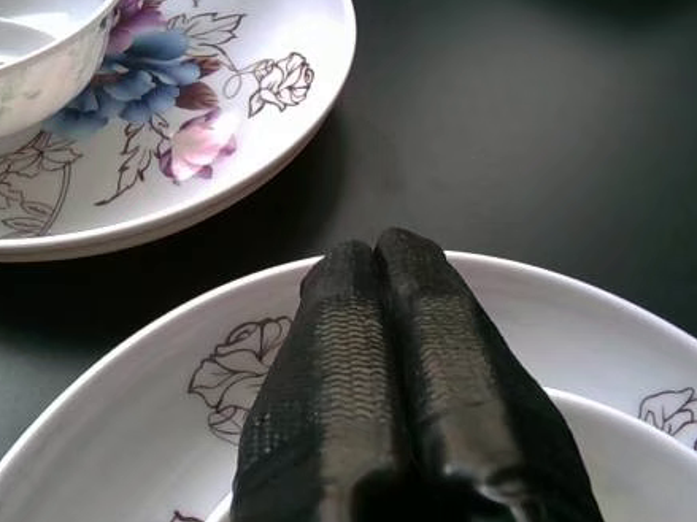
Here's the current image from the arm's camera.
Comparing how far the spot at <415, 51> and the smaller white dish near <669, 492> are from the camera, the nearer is the smaller white dish near <669, 492>.
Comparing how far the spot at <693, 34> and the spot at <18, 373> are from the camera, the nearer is the spot at <18, 373>.
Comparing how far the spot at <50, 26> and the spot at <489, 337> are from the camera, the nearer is the spot at <489, 337>.
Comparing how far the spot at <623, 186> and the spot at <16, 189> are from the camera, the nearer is the spot at <16, 189>.
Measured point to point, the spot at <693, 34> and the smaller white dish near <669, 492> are 0.26 m apart.
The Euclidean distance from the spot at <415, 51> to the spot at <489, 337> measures 0.24 m.
